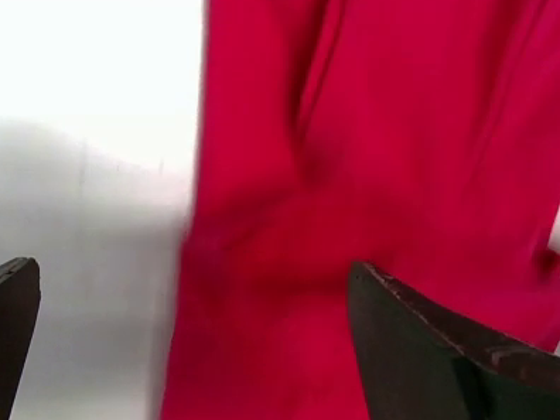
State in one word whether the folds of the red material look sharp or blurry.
Blurry

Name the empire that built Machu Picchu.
Machu Picchu was built by the Inca Empire.

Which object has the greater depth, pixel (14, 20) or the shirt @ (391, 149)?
The shirt @ (391, 149).

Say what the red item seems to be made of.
It seems to be made of soft fabric.

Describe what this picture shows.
A wrinkled red piece of fabric lies on a white surface, with dark gripper fingers at the lower edges of the view.

